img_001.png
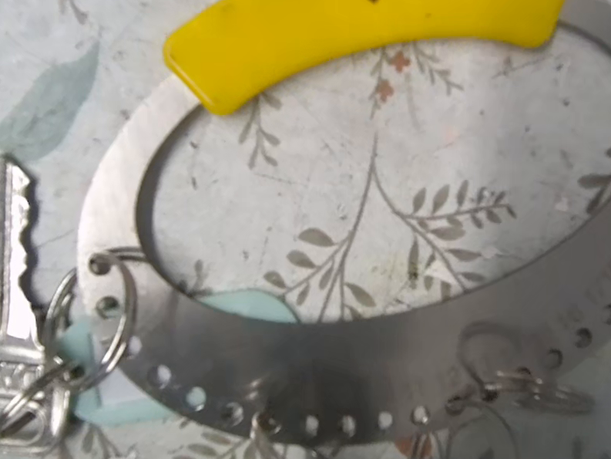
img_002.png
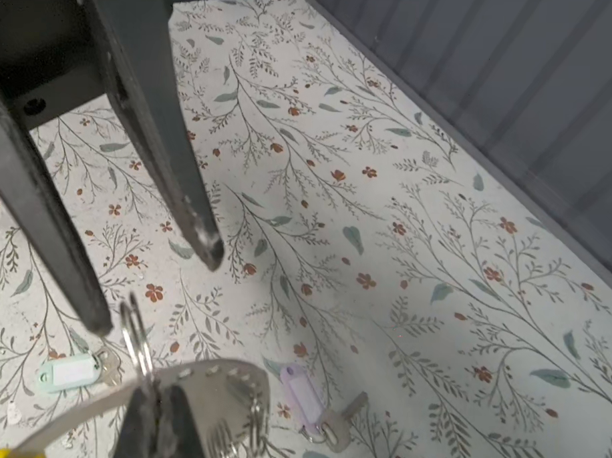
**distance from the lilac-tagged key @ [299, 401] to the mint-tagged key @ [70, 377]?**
Around 17.6 centimeters.

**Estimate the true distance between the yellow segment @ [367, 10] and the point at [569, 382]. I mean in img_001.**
Around 9.0 centimeters.

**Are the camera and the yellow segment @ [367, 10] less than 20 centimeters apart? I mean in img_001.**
Yes.

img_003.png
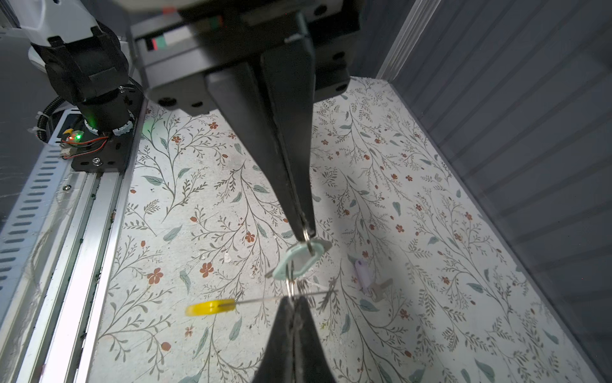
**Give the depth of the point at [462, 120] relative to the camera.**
Around 56.8 centimeters.

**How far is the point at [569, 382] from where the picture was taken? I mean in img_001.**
Around 11.6 centimeters.

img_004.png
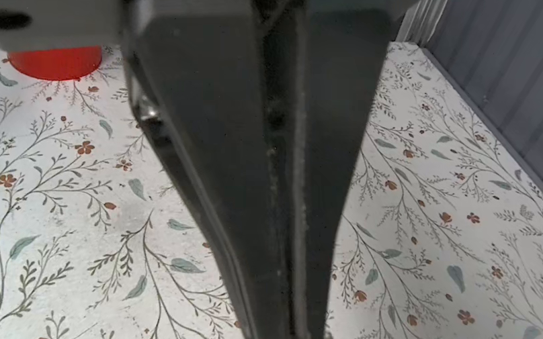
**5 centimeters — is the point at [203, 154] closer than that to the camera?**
No.

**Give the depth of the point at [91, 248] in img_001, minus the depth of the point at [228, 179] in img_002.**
-38.4 centimeters.

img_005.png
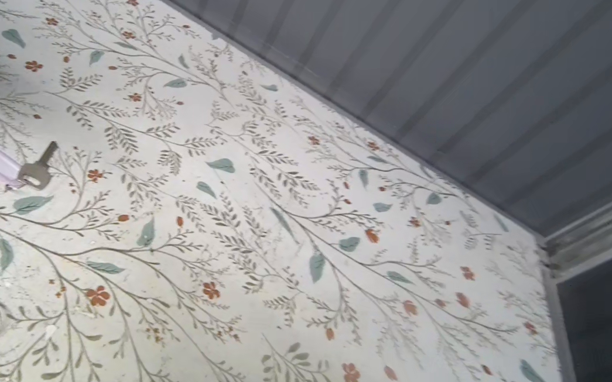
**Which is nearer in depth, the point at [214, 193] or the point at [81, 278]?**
The point at [81, 278].

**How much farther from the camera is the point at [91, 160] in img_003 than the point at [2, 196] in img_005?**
8.7 centimeters.

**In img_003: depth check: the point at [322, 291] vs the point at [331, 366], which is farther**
The point at [322, 291].

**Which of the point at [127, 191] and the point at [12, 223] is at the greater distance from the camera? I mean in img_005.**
The point at [127, 191].

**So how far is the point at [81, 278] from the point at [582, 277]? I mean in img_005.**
Around 63.0 centimeters.

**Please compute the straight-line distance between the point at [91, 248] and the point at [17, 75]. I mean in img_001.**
Around 3.3 centimeters.

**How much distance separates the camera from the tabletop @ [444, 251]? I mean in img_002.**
Around 53.0 centimeters.

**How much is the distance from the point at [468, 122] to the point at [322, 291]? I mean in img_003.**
Around 55.8 centimeters.

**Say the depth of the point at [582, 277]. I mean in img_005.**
Around 63.7 centimeters.

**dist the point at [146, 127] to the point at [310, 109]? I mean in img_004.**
Around 5.4 centimeters.

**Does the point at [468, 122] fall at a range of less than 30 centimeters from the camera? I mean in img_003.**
No.

